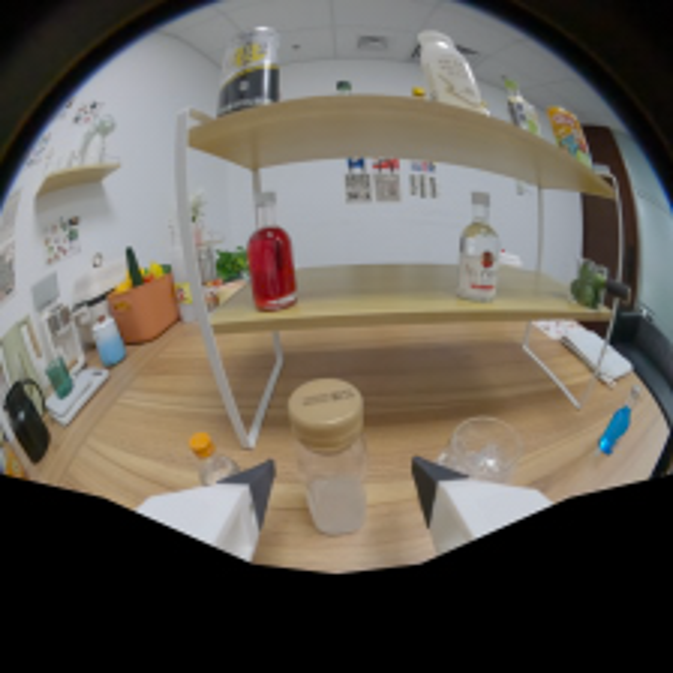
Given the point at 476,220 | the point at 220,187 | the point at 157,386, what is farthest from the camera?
the point at 220,187

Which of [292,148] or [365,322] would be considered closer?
[365,322]

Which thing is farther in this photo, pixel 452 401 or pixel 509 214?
pixel 509 214

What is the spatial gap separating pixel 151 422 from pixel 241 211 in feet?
6.310

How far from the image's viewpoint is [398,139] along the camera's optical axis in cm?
20.7

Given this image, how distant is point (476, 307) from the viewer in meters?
0.197

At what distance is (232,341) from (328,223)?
1584 millimetres

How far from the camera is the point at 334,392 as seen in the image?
0.136 metres

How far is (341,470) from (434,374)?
29.9 centimetres

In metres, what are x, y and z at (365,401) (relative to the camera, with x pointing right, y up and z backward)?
(0.038, -0.085, -0.346)

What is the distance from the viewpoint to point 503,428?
18.1 centimetres

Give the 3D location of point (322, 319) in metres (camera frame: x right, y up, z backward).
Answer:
(-0.010, 0.014, -0.200)

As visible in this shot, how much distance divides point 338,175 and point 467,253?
6.154 feet

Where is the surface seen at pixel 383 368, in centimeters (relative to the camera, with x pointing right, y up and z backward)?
(7.4, -4.8, -41.4)

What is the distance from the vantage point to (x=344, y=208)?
1.798 metres

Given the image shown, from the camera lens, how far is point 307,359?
1.498ft

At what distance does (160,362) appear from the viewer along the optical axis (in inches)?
18.50

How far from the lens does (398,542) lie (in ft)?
0.547

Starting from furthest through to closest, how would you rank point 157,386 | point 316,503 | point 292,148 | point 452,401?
point 157,386
point 452,401
point 292,148
point 316,503

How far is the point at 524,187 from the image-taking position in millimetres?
1569

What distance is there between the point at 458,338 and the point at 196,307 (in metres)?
0.468

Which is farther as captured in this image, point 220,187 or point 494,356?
point 220,187

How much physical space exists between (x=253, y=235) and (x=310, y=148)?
145mm
